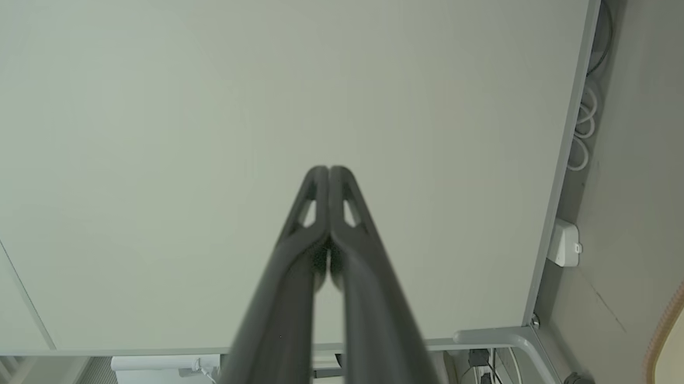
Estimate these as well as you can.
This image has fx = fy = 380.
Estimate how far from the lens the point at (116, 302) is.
The range from the camera to the point at (116, 302) is 87.2 cm.
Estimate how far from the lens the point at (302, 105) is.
The range from the camera to the point at (302, 105) is 65.1 cm.
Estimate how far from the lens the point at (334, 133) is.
The range from the camera to the point at (334, 133) is 68.0 cm.
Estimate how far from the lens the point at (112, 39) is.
The range from the camera to the point at (112, 39) is 58.1 cm.
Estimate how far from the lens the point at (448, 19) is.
The range from the camera to the point at (448, 19) is 58.8 cm.
